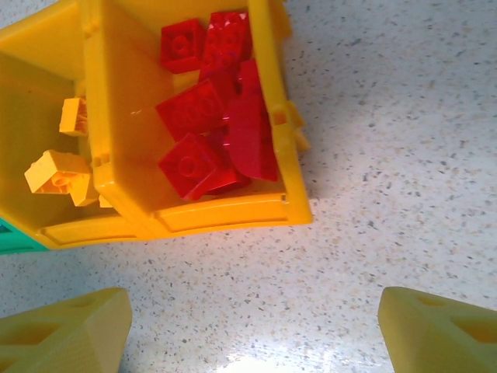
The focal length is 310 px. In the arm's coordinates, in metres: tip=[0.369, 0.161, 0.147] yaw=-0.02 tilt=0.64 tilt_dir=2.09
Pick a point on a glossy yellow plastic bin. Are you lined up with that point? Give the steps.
Glossy yellow plastic bin: at (234, 214)
Spot straight below the gripper: (321, 251)
Gap right in the picture: about -0.049 m
Gap up in the picture: about 0.028 m
Picture right, in the arm's axes = (cos(yaw), sin(yaw)) = (cos(-0.02), sin(-0.02)) = (1.000, -0.020)
Picture up, in the arm's axes = (-sin(yaw), cos(yaw)) = (0.020, 1.000)
Move = gap right * picture right + gap up * picture up = -0.049 * (1.000, -0.020) + 0.028 * (0.020, 1.000) = (-0.048, 0.029) m
Target = tip + move = (0.369, 0.161) + (-0.048, 0.029) = (0.321, 0.190) m
Length of the move = sqrt((-0.048)^2 + 0.029^2) = 0.056 m
Lined up (within 0.02 m)? 0.056 >= 0.02, so no
